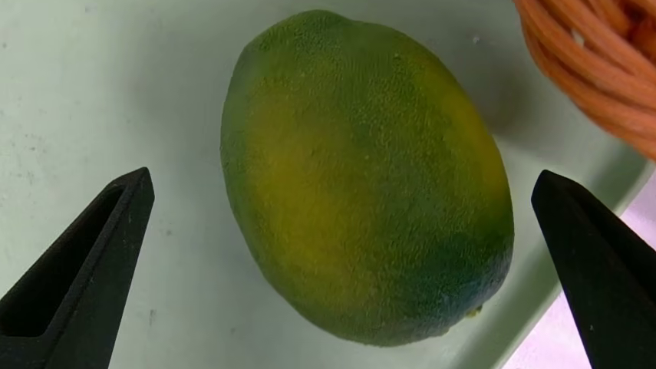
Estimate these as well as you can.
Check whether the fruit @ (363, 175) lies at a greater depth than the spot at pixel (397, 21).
no
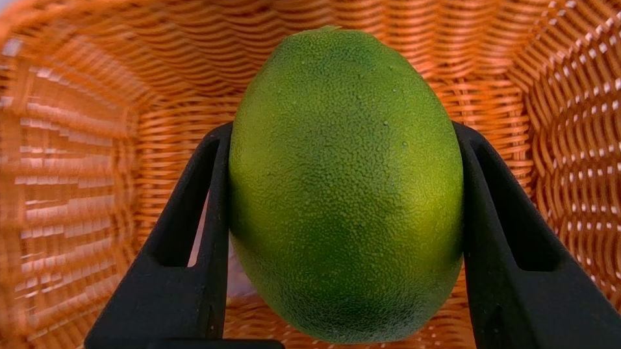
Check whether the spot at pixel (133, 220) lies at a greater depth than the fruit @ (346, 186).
yes
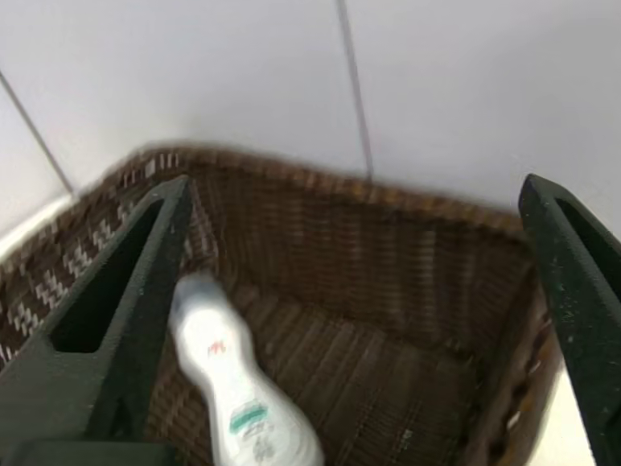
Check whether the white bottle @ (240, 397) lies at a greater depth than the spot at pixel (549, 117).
yes
